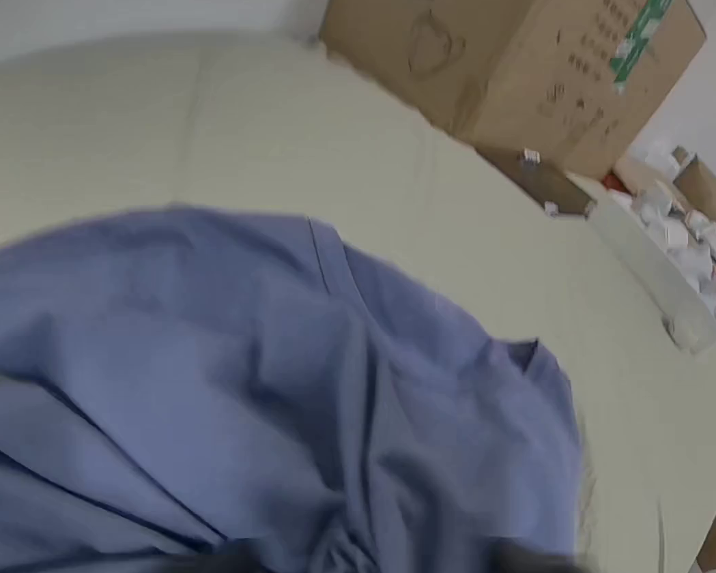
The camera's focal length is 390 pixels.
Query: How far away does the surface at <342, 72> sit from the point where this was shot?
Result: The surface at <342, 72> sits about 686 mm away.
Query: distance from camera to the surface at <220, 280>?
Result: Somewhere near 225 mm.
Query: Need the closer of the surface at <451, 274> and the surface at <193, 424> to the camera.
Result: The surface at <193, 424>.
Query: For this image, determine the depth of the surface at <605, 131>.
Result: That's 696 mm.
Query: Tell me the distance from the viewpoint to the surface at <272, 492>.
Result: Close to 134 mm.
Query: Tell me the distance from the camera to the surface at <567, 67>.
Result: About 528 mm from the camera.
